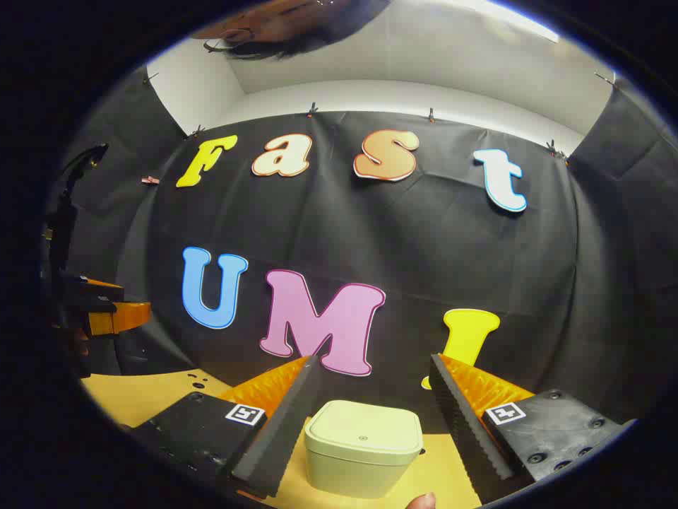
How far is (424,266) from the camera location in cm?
53.8

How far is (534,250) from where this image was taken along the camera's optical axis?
458mm

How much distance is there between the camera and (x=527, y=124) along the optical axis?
582 mm

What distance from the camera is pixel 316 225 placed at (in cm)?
62.9

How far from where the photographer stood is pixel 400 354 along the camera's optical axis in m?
0.516

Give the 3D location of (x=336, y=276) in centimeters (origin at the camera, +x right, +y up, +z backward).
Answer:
(-0.7, -6.3, -58.8)

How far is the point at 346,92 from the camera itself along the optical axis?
81.4 cm

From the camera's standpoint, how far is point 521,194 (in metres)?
0.504

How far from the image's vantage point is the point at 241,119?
0.939 m

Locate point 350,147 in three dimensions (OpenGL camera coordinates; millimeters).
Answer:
(26, 408, -685)

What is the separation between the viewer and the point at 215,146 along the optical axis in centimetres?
79.4

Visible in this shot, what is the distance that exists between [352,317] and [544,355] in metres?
0.599

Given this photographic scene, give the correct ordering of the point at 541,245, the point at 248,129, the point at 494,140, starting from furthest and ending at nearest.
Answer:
the point at 248,129
the point at 494,140
the point at 541,245

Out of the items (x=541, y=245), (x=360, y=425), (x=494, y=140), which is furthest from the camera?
(x=494, y=140)

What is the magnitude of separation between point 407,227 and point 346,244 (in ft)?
0.550

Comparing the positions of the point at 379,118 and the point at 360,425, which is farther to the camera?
the point at 379,118

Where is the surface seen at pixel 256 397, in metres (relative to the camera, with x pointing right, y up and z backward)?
(-0.044, -0.078, -0.085)

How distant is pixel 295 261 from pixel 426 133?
650 millimetres

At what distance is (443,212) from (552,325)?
0.510 m

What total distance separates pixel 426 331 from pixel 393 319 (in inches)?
3.76

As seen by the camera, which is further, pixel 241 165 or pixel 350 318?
pixel 241 165

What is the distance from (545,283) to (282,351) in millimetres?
797
